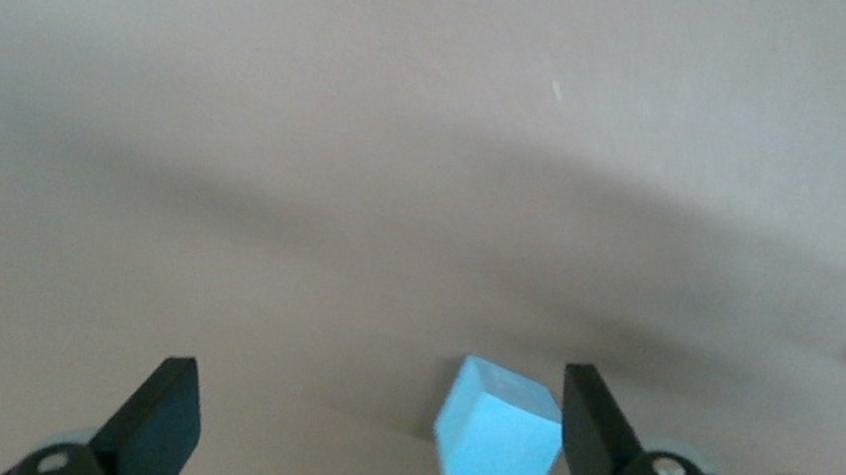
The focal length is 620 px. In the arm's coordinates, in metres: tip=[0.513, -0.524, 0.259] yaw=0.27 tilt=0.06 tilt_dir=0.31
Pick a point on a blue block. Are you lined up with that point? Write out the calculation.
Blue block: at (499, 421)
Going straight down, the gripper lands at: (384, 226)
Gap right in the image ≈ 0.066 m
Gap up in the image ≈ -0.106 m
Image right, in the arm's axes = (cos(yaw), sin(yaw)) = (cos(0.27), sin(0.27)) = (0.964, 0.267)
Image up, in the arm's axes = (-sin(yaw), cos(yaw)) = (-0.267, 0.964)
Move = gap right * image right + gap up * image up = 0.066 * (0.964, 0.267) + (-0.106) * (-0.267, 0.964) = (0.092, -0.085) m
Goal = tip + move = (0.513, -0.524) + (0.092, -0.085) = (0.605, -0.609) m
Length of the move = sqrt(0.092^2 + (-0.085)^2) = 0.125 m
Lined up (within 0.02 m)? 0.125 >= 0.02, so no
